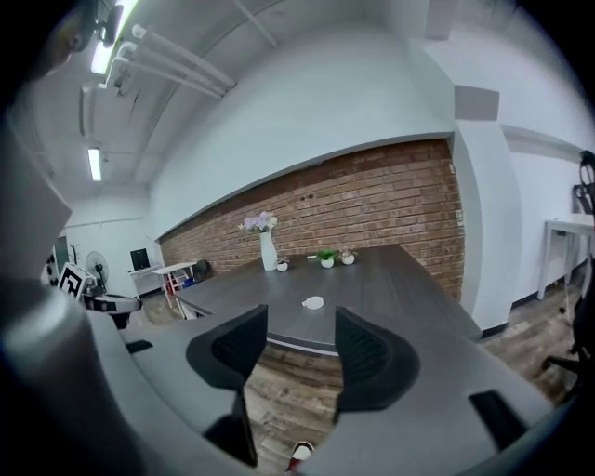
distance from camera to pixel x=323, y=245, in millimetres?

Maybe 1036 millimetres.

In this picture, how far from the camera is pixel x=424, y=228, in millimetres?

728 millimetres, roughly.

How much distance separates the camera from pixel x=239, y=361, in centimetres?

About 6.1 centimetres from the camera.

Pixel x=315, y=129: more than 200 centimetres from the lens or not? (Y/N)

N

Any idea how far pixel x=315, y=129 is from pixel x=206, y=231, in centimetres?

They're about 171.7 centimetres apart.

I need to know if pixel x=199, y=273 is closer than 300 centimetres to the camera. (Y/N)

Y

